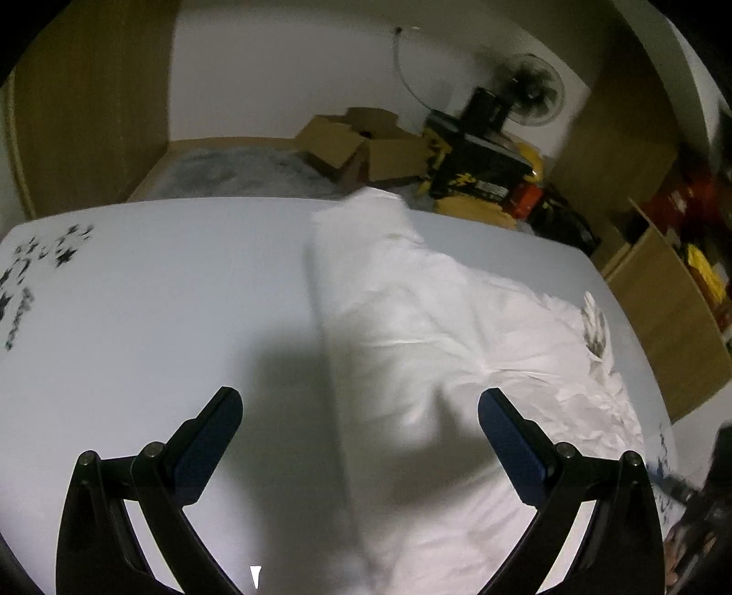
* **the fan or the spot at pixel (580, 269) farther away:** The fan
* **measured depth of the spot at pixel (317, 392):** 219 mm
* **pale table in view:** Yep
